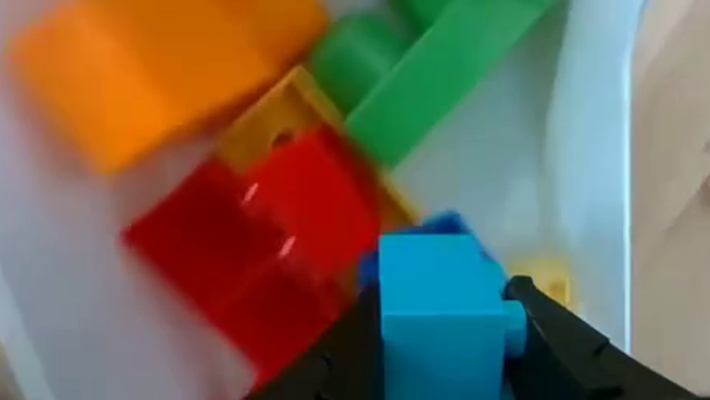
[request] Determine whether the white tray at (584, 128) is located at a distance greater than 0.08 meters from the camera. Write 1 for yes and 0 for no.
[reply] 1
[request] How do the blue block at (435, 348) and the surface at (579, 130) compare, which is closer to the camera?
[reply] the blue block at (435, 348)
[request] How far is the surface at (260, 87) from me, looking through this camera, in m?
[reply] 0.13 meters
[request] Estimate depth: the surface at (280, 290). Report lengths in m.
[reply] 0.13 meters
[request] Which is at less depth: the surface at (260, 81) or the surface at (664, 5)?
[reply] the surface at (260, 81)
[request] How far apart are the blue block at (435, 348) and the surface at (260, 81) in real space, point to point, in m?
[reply] 0.08 meters
[request] Estimate the distance that separates the white tray at (584, 128) and the surface at (351, 32). Report lengths in m.
[reply] 0.09 meters
[request] Where along the depth axis is the surface at (351, 32), counting from the camera, in m?
[reply] 0.14 meters
